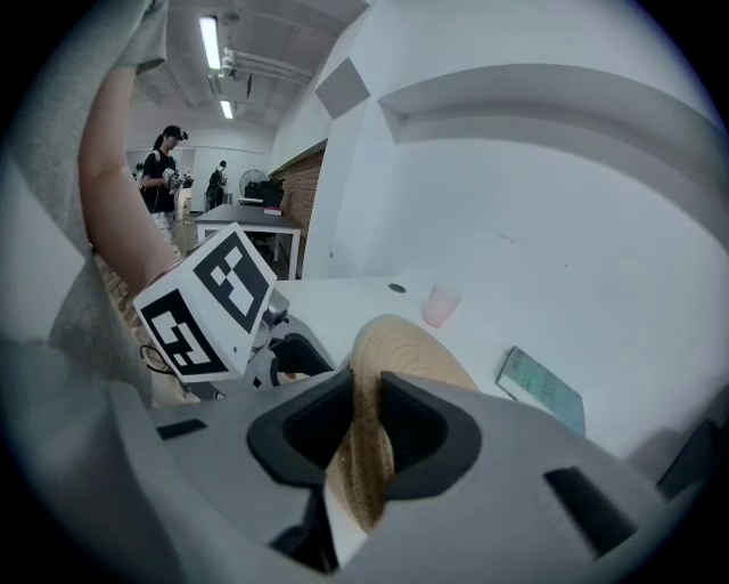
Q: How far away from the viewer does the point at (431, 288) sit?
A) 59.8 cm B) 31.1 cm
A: A) 59.8 cm
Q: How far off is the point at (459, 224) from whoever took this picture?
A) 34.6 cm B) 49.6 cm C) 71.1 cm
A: B) 49.6 cm
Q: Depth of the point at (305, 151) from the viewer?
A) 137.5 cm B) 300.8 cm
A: A) 137.5 cm
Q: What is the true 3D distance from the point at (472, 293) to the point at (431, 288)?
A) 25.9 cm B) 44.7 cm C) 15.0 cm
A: C) 15.0 cm
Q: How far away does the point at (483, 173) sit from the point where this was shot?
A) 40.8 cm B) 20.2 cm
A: A) 40.8 cm
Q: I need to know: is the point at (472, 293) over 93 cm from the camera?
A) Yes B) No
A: B) No
